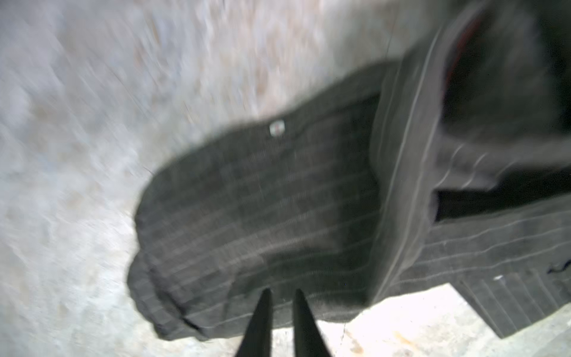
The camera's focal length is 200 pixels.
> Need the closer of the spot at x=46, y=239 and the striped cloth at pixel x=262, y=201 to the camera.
striped cloth at pixel x=262, y=201
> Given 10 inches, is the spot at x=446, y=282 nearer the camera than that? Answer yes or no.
yes
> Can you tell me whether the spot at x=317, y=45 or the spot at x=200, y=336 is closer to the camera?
spot at x=317, y=45
